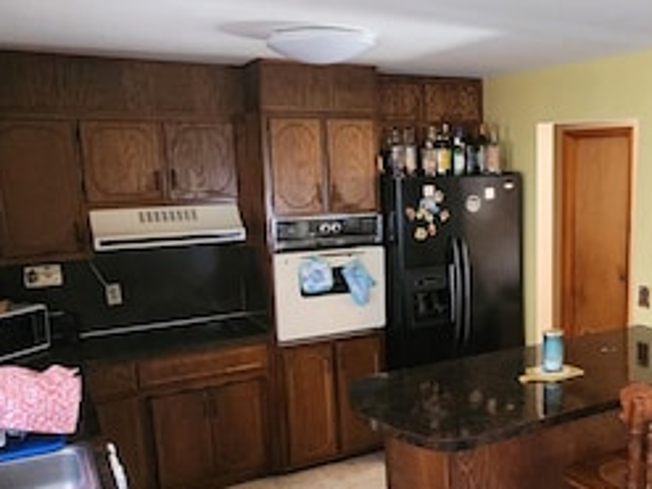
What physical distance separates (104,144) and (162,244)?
1.91 ft

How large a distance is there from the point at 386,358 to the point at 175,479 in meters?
1.31

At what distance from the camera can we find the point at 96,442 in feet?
8.27

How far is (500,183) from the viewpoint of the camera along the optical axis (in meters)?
4.32

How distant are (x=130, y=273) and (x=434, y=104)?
205 cm

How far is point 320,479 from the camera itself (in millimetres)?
4134

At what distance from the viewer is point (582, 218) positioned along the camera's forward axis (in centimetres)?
430

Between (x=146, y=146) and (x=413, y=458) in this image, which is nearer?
(x=413, y=458)

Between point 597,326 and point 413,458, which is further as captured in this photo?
point 597,326

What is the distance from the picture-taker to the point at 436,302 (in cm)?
428

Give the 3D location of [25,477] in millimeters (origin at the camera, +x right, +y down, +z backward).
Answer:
(-864, 697, -2340)

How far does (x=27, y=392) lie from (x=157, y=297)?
2.07 metres

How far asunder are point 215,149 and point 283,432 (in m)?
1.63

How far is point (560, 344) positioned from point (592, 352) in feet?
1.33

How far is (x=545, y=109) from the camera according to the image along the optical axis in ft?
13.5

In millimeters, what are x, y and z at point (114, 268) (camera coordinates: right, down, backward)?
(-1126, 146, -4360)

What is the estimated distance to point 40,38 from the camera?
350 cm

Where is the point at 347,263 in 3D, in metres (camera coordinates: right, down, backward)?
(0.14, 0.11, -4.14)

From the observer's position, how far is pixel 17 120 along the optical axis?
12.8ft

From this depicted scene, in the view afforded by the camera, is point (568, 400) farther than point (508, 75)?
No

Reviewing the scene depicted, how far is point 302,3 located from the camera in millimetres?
2575
